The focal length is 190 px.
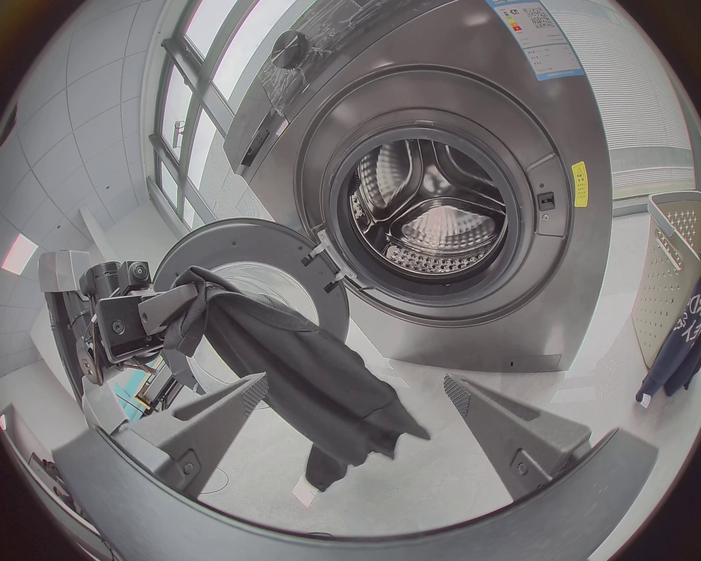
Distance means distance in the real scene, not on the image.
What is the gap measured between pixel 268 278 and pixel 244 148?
0.268 meters

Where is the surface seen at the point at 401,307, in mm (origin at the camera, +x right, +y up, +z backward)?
(117, -64, -434)

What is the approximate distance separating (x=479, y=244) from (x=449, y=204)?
0.148 meters

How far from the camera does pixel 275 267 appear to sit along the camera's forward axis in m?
0.356

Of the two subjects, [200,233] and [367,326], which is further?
[367,326]

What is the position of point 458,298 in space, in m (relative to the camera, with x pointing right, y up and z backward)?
(0.198, -0.034, -0.323)

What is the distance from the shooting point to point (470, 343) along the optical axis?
386 millimetres

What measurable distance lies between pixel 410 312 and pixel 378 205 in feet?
1.240

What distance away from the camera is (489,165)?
169 mm

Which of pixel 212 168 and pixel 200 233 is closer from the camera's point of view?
pixel 200 233

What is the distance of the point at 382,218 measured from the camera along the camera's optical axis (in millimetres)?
631

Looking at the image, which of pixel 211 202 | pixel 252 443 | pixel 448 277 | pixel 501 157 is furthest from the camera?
pixel 211 202

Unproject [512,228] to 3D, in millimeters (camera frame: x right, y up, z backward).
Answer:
(214, 69, -201)

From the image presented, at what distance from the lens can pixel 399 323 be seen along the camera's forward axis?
1.549 feet

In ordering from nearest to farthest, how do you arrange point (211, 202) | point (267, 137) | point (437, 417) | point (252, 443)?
point (267, 137)
point (437, 417)
point (252, 443)
point (211, 202)

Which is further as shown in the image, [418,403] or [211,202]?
[211,202]

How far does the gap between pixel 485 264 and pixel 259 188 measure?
49.1cm

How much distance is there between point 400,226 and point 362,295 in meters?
0.303

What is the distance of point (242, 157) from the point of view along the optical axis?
0.314m

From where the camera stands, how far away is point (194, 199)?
198.4 centimetres

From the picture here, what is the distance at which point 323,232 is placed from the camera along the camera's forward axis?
0.389 meters

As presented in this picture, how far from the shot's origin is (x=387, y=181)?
0.533 metres

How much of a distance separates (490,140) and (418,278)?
307 millimetres
